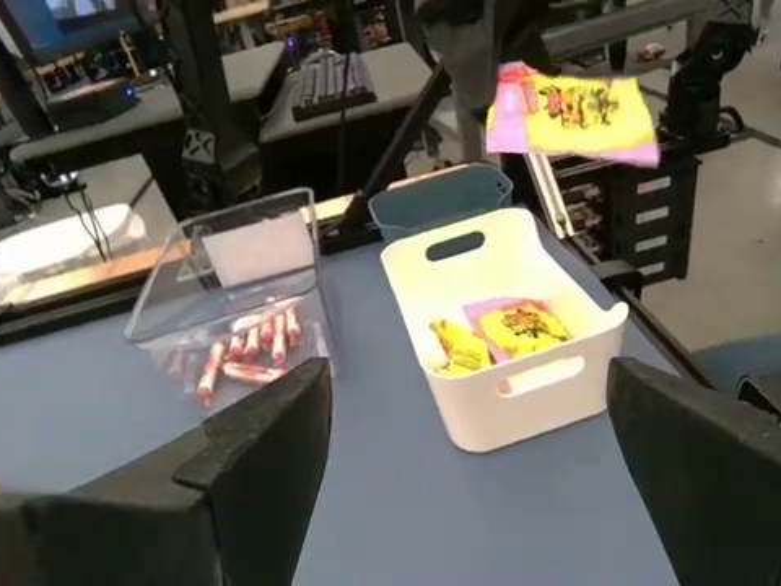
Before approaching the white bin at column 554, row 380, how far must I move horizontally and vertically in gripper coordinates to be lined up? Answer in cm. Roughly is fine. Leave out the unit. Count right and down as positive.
7, 11
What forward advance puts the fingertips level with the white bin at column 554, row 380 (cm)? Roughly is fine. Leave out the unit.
20
